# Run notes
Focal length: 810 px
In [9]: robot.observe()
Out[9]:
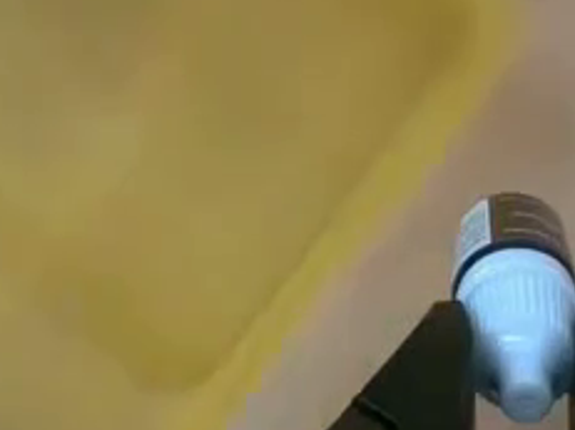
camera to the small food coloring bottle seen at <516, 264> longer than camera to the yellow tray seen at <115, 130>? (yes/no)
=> No
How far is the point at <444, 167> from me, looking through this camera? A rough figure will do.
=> 24 cm
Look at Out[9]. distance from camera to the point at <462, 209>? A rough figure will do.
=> 24 cm
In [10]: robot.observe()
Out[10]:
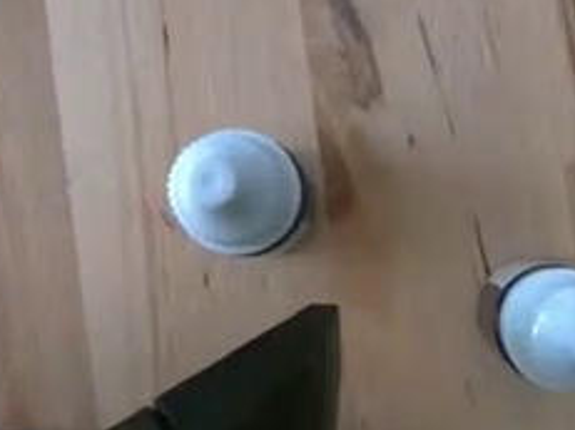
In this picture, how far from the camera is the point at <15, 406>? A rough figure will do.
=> 15 cm
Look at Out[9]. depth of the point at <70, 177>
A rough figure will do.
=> 27 cm
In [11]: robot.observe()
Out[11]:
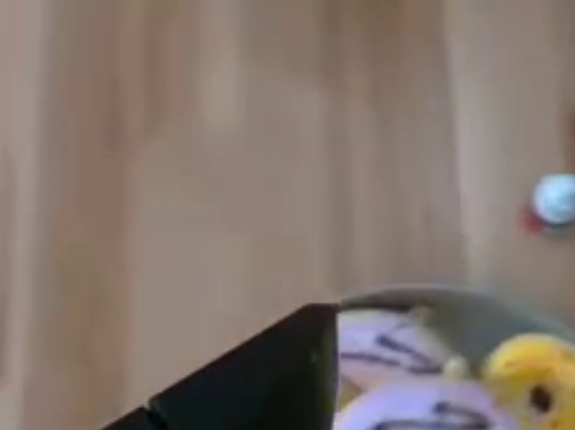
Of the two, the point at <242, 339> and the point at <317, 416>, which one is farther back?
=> The point at <242, 339>
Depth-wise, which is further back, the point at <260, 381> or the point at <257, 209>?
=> The point at <257, 209>
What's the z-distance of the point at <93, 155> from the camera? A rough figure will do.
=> 34 cm
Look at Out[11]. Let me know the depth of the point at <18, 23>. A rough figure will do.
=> 36 cm
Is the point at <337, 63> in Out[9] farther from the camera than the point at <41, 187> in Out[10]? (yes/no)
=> Yes
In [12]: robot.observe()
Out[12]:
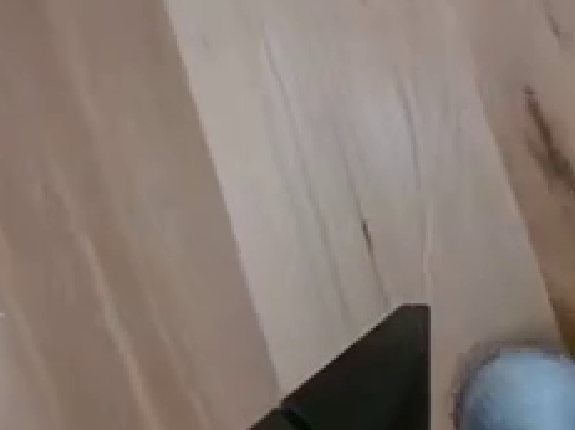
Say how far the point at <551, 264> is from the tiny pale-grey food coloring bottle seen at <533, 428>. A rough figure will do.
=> 5 cm
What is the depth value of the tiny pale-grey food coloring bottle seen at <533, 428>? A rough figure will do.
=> 8 cm
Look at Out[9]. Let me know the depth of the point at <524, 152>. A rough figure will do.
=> 23 cm
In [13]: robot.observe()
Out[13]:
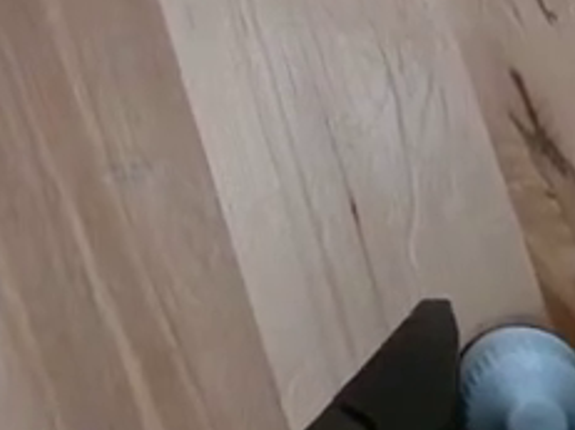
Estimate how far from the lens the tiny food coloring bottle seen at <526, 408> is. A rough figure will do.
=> 8 cm
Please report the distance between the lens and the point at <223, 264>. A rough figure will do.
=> 13 cm
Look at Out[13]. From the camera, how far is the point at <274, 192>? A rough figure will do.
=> 13 cm
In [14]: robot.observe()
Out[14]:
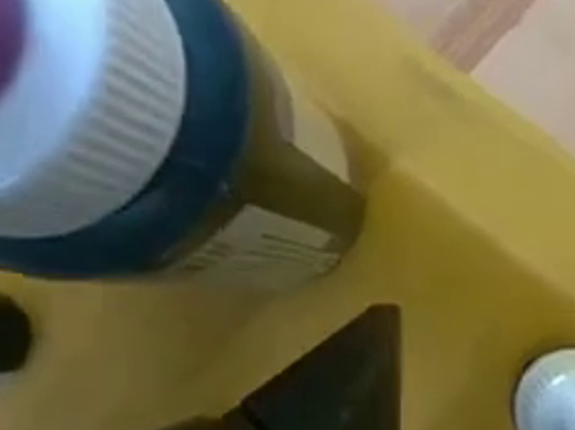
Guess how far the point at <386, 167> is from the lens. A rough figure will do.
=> 15 cm
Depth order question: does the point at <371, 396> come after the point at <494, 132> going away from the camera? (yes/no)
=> No
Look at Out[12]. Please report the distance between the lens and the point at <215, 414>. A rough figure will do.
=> 13 cm
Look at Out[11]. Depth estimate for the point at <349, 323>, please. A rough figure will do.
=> 29 cm
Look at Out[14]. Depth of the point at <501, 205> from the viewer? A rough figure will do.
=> 15 cm
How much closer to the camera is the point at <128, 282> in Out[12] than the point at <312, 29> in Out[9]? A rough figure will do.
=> 10 cm
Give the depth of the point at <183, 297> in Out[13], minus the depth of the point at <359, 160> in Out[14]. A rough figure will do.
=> -2 cm
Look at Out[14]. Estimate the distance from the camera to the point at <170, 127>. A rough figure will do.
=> 7 cm
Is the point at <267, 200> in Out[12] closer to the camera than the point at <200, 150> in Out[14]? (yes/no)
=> No
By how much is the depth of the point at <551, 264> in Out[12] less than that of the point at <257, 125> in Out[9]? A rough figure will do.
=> 13 cm
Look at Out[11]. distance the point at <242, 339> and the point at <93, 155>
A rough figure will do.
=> 9 cm
